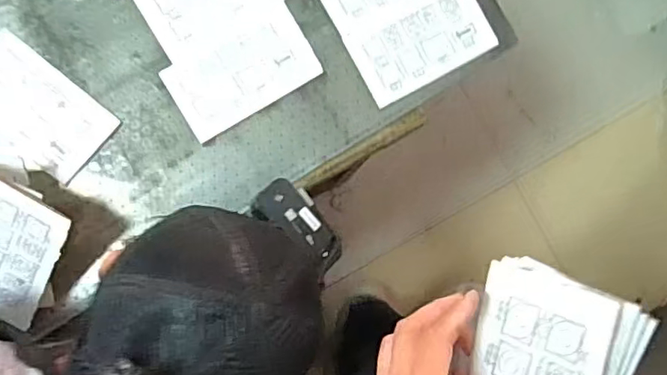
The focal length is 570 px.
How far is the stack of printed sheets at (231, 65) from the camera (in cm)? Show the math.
Endpoints: (175, 103), (300, 28)
Real size ≈ 16.7 cm
Size in pixels = sqrt((300 - 175)^2 + (103 - 28)^2) = 146 px
Depth = focal length * real size / size in pixels = 570 * 16.7 / 146 = 65.2 cm
